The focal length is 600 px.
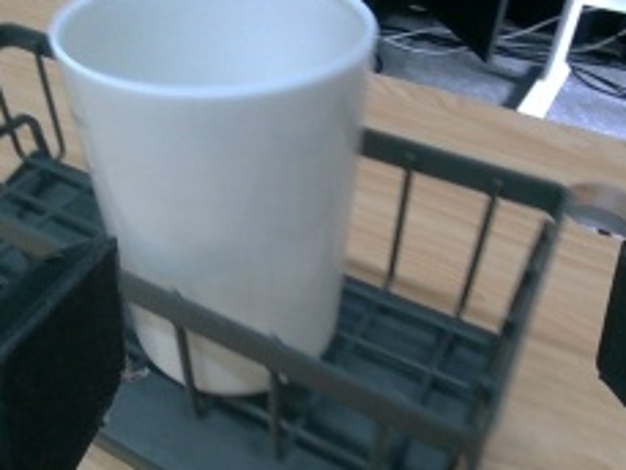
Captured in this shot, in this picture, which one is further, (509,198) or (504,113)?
(504,113)

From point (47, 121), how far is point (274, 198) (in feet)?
1.01

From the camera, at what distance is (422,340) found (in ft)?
0.69

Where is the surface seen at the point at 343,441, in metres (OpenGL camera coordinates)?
(0.010, -0.067, -0.191)

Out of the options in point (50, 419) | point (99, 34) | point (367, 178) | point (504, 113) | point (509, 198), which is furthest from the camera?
point (504, 113)

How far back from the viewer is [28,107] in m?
0.40

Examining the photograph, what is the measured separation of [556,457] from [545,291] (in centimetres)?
8.8

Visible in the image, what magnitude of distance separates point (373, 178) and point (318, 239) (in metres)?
0.20

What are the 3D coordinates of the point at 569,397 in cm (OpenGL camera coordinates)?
(10.3, -6.5, -23.7)

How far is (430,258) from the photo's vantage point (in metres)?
0.29

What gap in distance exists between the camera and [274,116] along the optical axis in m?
0.12

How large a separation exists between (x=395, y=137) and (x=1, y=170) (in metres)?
0.26

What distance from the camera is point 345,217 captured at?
15.4cm

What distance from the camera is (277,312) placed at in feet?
0.50

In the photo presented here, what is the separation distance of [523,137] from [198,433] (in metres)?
0.29

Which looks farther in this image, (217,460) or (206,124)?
(217,460)

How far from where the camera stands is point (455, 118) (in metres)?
0.40

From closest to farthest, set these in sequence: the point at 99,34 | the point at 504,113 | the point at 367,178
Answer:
the point at 99,34 → the point at 367,178 → the point at 504,113

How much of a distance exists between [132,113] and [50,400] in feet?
0.20

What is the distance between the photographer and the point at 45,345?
69 mm

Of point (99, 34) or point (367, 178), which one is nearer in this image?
point (99, 34)

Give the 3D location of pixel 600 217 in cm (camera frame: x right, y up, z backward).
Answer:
(16.5, 1.0, -34.4)

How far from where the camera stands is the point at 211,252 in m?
0.14
